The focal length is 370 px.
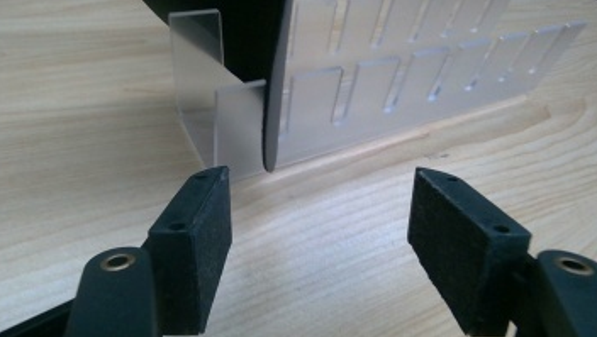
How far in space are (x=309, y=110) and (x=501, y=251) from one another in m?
0.17

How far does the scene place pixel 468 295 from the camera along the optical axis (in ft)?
0.27

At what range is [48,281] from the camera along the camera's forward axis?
0.18 m

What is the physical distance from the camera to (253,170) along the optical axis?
9.95 inches

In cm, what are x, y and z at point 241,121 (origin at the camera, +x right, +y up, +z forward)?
(-3.2, 2.7, 20.7)

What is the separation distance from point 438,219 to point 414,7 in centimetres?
26.3

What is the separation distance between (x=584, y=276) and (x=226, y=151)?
185 mm

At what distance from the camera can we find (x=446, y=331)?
216 millimetres

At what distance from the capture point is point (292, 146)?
0.26 meters

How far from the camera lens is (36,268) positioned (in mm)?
184

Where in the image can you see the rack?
[402,82]

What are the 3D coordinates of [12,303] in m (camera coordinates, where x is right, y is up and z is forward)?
(-0.138, -0.066, 0.171)

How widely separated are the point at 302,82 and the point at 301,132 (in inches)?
1.75

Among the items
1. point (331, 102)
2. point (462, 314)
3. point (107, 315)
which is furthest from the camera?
point (331, 102)

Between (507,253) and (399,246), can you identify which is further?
(399,246)

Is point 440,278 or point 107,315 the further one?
point 440,278

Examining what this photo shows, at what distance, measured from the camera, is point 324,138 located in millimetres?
268

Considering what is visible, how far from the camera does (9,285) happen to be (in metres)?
0.17
